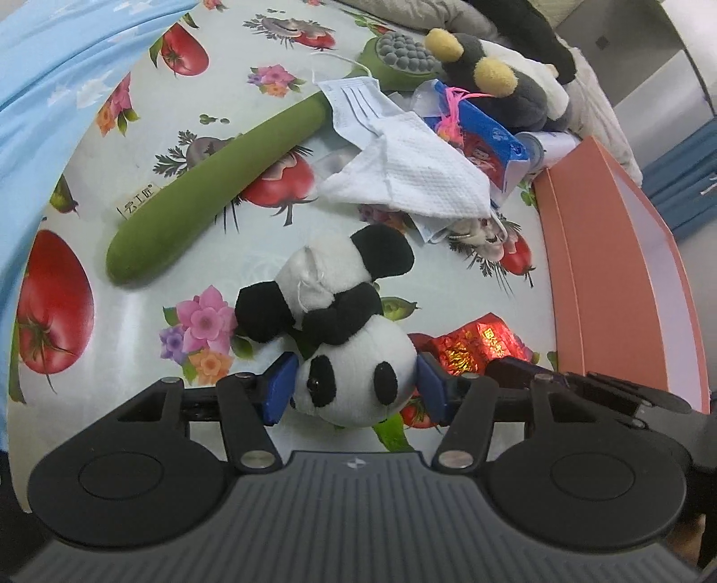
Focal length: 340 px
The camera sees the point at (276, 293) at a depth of 16.1 cm.
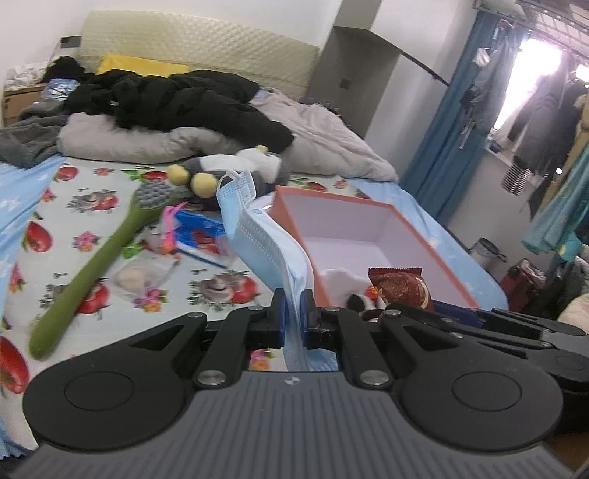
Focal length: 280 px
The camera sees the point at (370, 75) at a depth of 197.5 cm.
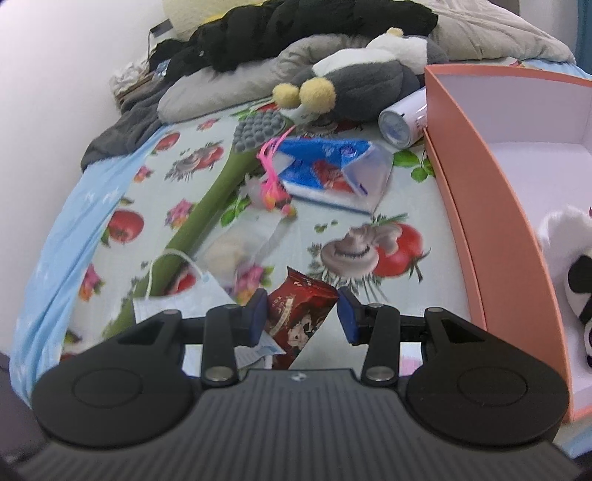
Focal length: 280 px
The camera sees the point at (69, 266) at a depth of 39.1 cm.
